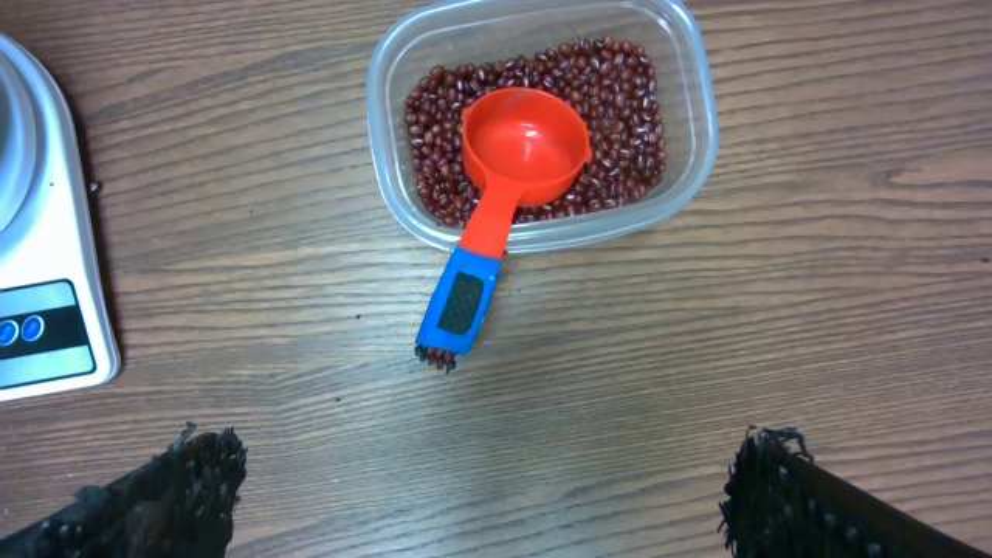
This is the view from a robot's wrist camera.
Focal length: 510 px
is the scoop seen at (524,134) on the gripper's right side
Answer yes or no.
Yes.
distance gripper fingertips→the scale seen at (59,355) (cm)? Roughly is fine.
31 centimeters.
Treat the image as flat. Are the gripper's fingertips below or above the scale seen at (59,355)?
Below.
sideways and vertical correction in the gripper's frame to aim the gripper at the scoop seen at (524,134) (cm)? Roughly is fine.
Right: 2 centimeters and up: 3 centimeters.
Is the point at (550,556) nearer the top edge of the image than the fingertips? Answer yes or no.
No.
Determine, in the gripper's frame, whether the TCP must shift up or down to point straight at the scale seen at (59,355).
Down.
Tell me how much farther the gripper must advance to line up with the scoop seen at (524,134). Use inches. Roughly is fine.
8 inches.
